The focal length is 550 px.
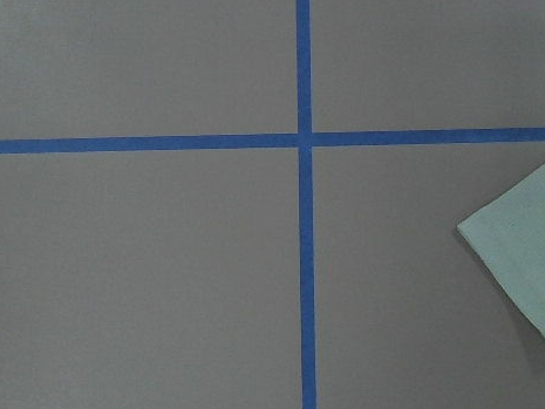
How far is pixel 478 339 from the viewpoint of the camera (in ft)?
1.232

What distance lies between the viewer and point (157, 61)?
1.315 feet

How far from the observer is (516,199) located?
0.377 meters

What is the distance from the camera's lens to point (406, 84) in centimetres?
38.8

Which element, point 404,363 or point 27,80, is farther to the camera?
point 27,80

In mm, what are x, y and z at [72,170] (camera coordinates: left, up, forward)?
(145, 25, 401)

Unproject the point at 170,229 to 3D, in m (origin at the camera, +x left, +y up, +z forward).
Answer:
(0.073, -0.018, 0.394)

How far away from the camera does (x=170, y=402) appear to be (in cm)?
38.7

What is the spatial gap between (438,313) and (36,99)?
0.328 meters

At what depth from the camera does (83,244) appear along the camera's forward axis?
0.397 metres

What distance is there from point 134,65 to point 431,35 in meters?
0.216

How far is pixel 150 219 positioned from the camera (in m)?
0.395

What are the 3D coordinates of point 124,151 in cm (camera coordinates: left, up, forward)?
(10.6, 3.8, 39.9)

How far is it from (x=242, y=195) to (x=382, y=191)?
0.329ft

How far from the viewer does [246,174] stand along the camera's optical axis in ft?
1.287

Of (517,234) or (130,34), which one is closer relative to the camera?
(517,234)

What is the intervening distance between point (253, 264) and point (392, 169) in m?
0.120

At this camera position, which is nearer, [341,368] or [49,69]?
[341,368]

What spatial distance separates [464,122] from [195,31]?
0.205 metres

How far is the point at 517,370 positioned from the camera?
0.373 m

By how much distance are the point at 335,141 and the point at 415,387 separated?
182 mm
